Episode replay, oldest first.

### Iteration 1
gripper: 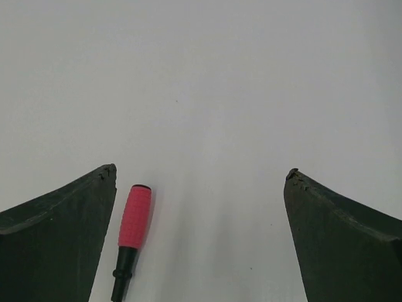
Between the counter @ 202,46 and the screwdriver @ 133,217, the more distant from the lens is the counter.

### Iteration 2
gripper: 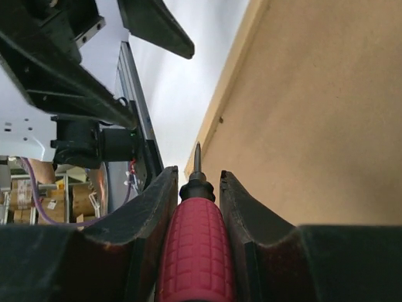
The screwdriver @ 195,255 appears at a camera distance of 8.5 cm.
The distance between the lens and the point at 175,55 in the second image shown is 39.2 cm.
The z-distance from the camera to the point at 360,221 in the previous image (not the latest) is 8.4 cm.
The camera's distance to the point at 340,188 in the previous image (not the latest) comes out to 28.7 cm.
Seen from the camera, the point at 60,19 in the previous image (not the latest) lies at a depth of 43.1 cm.
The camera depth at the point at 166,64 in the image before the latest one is 37.6 cm.
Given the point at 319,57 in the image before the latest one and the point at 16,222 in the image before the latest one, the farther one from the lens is the point at 319,57 in the image before the latest one.
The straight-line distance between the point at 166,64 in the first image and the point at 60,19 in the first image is 18.8 cm.
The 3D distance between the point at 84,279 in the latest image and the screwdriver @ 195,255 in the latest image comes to 4.6 cm.
